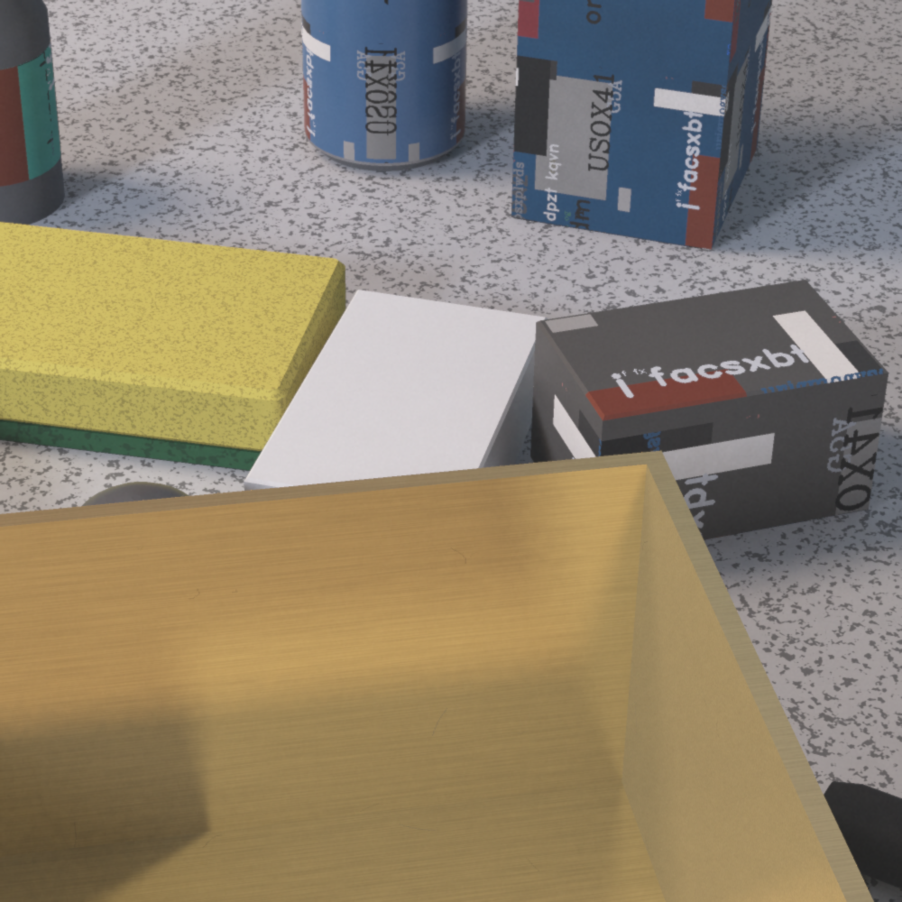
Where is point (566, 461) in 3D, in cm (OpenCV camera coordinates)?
(2.3, 0.2, 43.4)

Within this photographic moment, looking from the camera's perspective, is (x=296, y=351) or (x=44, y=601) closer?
(x=44, y=601)

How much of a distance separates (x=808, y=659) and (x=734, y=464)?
5.4cm

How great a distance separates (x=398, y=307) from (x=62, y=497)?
0.104 metres

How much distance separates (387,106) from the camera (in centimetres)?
70.3

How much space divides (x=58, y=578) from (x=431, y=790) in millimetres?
98

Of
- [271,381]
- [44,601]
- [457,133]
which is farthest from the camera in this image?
[457,133]

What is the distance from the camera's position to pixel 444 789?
0.472 meters

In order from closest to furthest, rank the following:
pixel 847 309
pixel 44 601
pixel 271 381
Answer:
pixel 44 601 < pixel 271 381 < pixel 847 309

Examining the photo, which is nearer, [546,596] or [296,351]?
[546,596]

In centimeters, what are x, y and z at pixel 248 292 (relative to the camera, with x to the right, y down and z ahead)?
(-5.5, -4.3, 60.6)

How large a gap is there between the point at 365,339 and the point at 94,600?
177 millimetres

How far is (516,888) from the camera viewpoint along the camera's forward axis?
454mm

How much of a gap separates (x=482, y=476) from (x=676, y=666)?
0.170ft

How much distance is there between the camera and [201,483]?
22.65 inches

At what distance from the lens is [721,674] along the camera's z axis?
0.395m

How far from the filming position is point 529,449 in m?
0.590

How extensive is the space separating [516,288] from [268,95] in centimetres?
15.3

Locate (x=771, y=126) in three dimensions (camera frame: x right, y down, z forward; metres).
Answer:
(0.108, -0.109, 0.752)

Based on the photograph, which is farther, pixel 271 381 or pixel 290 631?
pixel 271 381

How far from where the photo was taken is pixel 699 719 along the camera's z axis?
1.354ft

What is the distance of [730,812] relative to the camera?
0.398 metres

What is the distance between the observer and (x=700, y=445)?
540 mm
